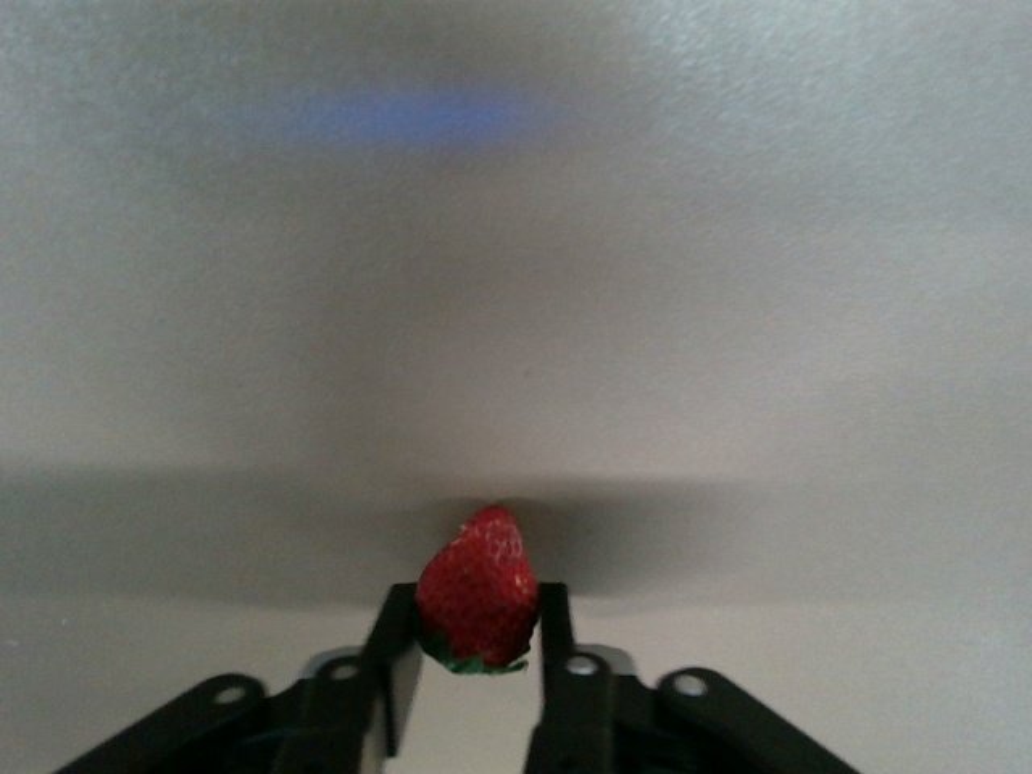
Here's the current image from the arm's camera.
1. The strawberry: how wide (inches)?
1.1
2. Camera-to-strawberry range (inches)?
5.4
